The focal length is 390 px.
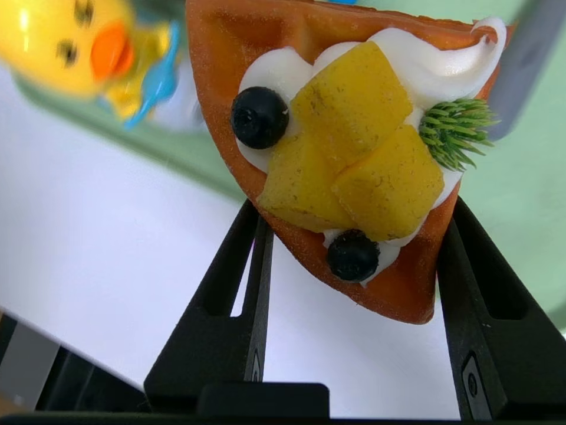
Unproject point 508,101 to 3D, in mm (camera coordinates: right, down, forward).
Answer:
(124, -61, 201)

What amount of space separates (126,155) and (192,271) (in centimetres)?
8.6

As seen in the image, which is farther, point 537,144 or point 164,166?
point 164,166

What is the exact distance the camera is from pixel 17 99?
0.906ft

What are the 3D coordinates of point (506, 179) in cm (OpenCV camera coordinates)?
(12.4, -1.8, 20.4)

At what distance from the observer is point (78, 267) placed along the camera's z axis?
0.851 ft

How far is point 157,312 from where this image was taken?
9.75 inches

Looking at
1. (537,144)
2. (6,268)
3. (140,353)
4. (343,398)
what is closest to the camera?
(537,144)

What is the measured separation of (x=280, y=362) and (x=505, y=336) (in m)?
0.170

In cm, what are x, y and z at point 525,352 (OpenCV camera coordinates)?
(5.2, 3.0, 7.8)

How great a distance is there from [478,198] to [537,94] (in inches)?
2.61

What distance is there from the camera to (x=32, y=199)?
0.269 meters

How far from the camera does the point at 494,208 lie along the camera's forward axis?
20.5cm

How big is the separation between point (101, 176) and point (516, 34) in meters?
0.264

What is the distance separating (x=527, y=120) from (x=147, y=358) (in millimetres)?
268

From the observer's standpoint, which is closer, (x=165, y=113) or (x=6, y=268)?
(x=165, y=113)

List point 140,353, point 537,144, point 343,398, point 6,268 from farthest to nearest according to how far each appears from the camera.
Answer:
point 6,268, point 140,353, point 343,398, point 537,144

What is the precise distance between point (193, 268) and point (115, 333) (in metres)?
0.068

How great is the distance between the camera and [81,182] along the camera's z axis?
262 mm

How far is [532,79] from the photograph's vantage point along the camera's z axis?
0.654 ft

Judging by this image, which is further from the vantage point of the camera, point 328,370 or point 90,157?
point 90,157

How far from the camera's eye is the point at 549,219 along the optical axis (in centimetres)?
19.8

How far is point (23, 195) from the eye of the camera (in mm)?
270
